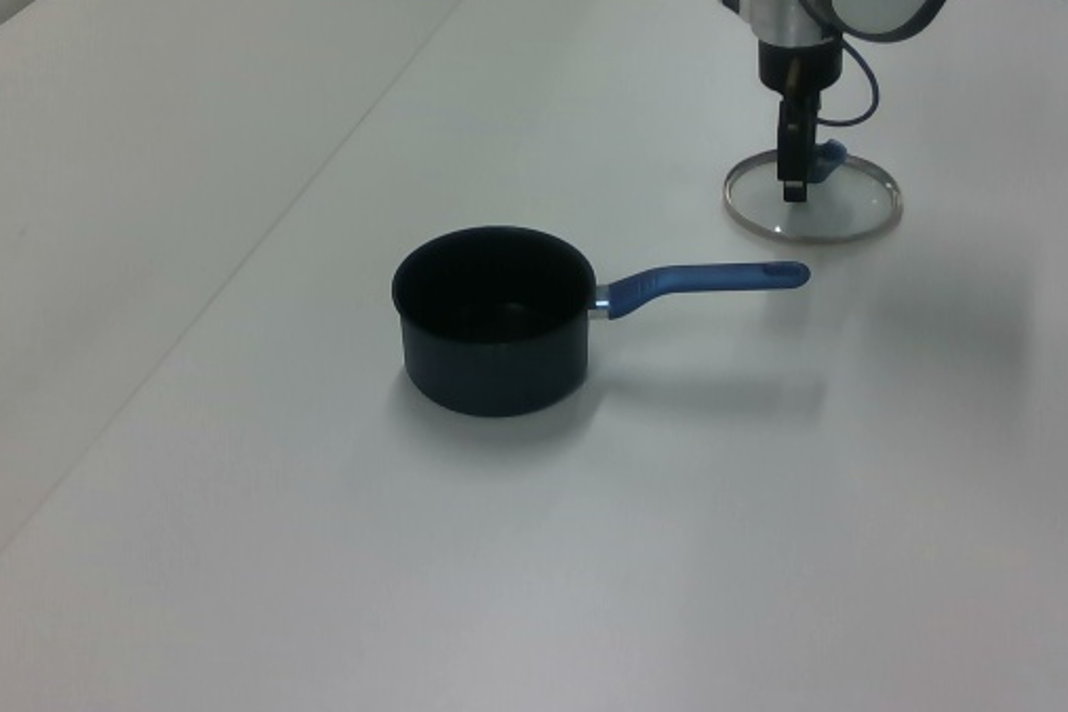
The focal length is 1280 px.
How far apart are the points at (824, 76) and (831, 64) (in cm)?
1.2
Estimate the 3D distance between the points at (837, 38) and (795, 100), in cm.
6.5
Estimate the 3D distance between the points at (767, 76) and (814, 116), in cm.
6.1
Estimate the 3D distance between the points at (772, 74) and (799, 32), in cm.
6.0
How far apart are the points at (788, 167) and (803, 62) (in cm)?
10.3
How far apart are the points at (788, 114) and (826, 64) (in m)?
0.058
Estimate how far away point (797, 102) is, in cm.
118.4
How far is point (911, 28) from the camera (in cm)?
100.1
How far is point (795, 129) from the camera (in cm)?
117.0
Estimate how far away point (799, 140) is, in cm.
117.4
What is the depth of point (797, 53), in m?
1.175
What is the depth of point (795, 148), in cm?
118.3
